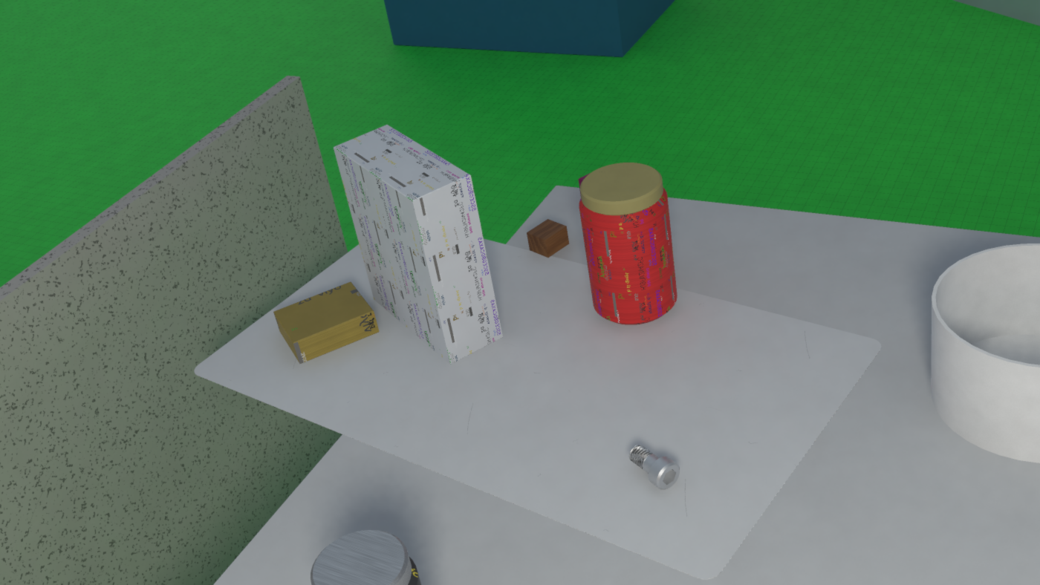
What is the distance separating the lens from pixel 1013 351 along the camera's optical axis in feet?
3.43

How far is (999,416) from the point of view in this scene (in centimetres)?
92.9

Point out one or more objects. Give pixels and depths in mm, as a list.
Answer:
- bolt [655, 467]: 965 mm

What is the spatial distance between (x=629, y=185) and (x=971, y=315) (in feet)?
1.05

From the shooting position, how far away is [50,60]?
457.6cm

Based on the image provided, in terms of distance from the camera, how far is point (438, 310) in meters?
1.12

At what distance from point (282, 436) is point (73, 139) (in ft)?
8.75

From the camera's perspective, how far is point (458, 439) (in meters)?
1.06

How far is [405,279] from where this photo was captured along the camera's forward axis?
116.2 centimetres

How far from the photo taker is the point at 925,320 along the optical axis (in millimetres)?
1105

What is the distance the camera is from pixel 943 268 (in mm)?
1167

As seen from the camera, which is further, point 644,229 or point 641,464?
point 644,229

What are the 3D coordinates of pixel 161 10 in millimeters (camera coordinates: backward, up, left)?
(-4874, 1138, 1444)

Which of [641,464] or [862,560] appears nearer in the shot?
[862,560]

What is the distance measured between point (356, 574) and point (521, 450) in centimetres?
29.0

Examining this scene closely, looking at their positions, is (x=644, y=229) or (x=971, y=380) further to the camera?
(x=644, y=229)

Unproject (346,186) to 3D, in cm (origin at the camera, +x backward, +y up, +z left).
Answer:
(-119.2, 10.4, 17.1)

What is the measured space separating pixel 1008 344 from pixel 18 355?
932mm
